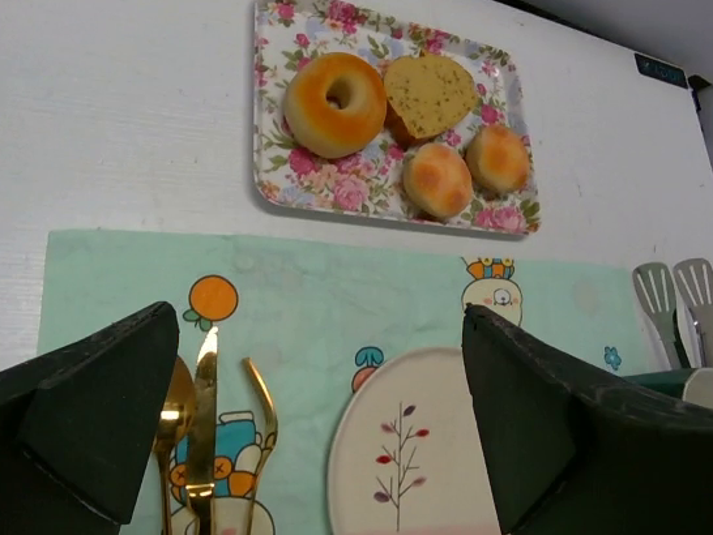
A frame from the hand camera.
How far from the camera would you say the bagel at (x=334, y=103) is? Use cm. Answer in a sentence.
Its depth is about 44.1 cm.
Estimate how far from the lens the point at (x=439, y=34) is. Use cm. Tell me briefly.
52.4 cm, roughly.
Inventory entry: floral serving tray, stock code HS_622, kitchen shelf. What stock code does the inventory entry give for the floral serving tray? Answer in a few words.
HS_622
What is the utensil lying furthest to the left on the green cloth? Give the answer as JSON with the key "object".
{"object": "spoon"}
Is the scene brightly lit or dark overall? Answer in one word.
Bright
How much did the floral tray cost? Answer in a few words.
Can't tell from the photo
